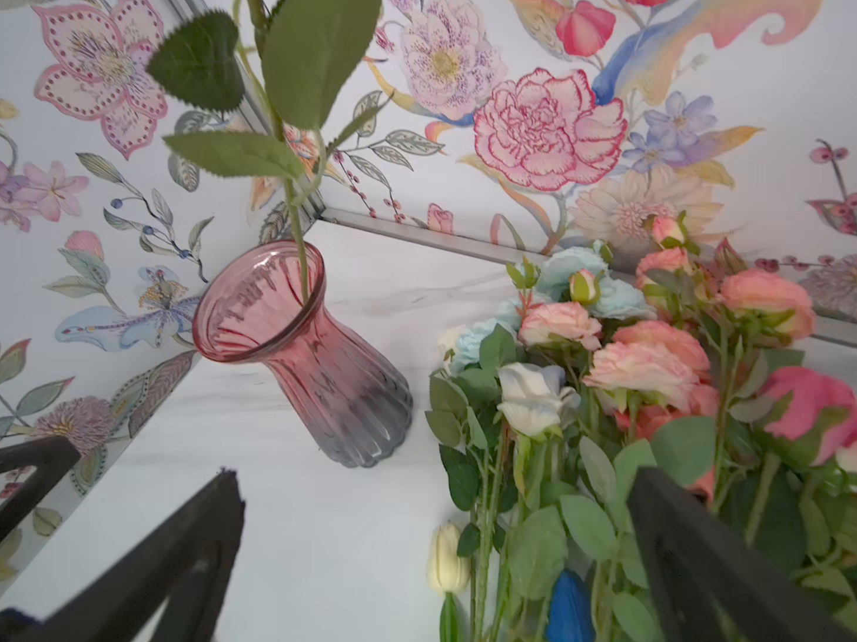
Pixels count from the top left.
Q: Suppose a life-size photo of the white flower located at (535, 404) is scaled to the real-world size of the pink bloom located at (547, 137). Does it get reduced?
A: no
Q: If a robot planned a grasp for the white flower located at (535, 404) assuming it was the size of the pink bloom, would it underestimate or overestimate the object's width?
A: overestimate
